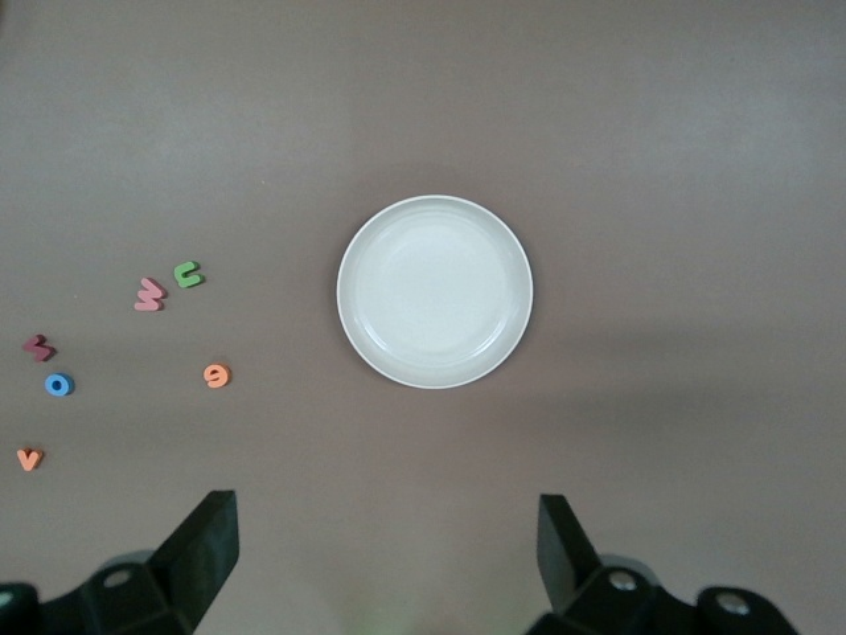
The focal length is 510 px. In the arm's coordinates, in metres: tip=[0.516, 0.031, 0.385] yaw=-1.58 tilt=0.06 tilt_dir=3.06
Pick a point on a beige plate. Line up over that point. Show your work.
Beige plate: pixel (434, 293)
Spot straight below the gripper: (413, 312)
Gap right in the picture ≈ 0.022 m
Gap up in the picture ≈ 0.021 m
Picture right, in the arm's axes = (cos(yaw), sin(yaw)) = (cos(-1.58), sin(-1.58)) = (-0.009, -1.000)
Picture up, in the arm's axes = (-sin(yaw), cos(yaw)) = (1.000, -0.009)
Move = gap right × picture right + gap up × picture up = 0.022 × (-0.009, -1.000) + 0.021 × (1.000, -0.009) = (0.021, -0.022) m
New position = tip + move = (0.516, 0.031) + (0.021, -0.022) = (0.537, 0.009) m
Length of the move = √(0.021² + (-0.022)²) = 0.030 m
Lined up before the move (within 0.02 m)? 0.030 ≥ 0.02, so no
